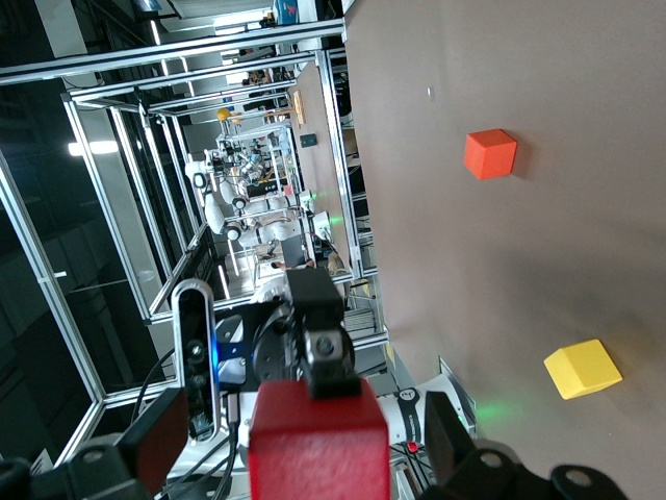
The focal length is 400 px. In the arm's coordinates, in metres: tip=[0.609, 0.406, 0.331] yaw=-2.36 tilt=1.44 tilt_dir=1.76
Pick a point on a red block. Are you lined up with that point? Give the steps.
Red block: at (317, 443)
Spot straight below the gripper: (309, 398)
Offset right in the image ≈ 0.018 m
Offset up in the image ≈ 0.006 m, after correcting for the viewing angle (in raw pixels, the point is below the landing spot)
Image right, in the arm's axes = (cos(yaw), sin(yaw)) = (cos(-2.36), sin(-2.36)) = (-0.710, -0.704)
Image up, in the arm's axes = (-sin(yaw), cos(yaw)) = (0.704, -0.710)
Move = offset right * image right + offset up * image up = 0.018 * (-0.710, -0.704) + 0.006 * (0.704, -0.710) = (-0.009, -0.017) m
Target = tip + move = (0.609, 0.406) + (-0.009, -0.017) = (0.600, 0.389) m
Distance to move = sqrt((-0.009)^2 + (-0.017)^2) = 0.019 m
Lined up (within 0.02 m)? 0.019 < 0.02, so yes
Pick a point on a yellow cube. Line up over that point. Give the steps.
Yellow cube: at (583, 367)
Spot straight below the gripper: (309, 398)
Offset right in the image ≈ 0.001 m
Offset up in the image ≈ -0.283 m, after correcting for the viewing angle (in raw pixels, the point is above the landing spot)
Image right, in the arm's axes = (cos(yaw), sin(yaw)) = (cos(-2.36), sin(-2.36)) = (-0.710, -0.704)
Image up, in the arm's axes = (-sin(yaw), cos(yaw)) = (0.704, -0.710)
Move = offset right * image right + offset up * image up = 0.001 * (-0.710, -0.704) + (-0.283) * (0.704, -0.710) = (-0.200, 0.200) m
Target = tip + move = (0.609, 0.406) + (-0.200, 0.200) = (0.409, 0.606) m
Distance to move = sqrt((-0.200)^2 + 0.200^2) = 0.283 m
Lined up before the move (within 0.02 m)? 0.283 >= 0.02, so no
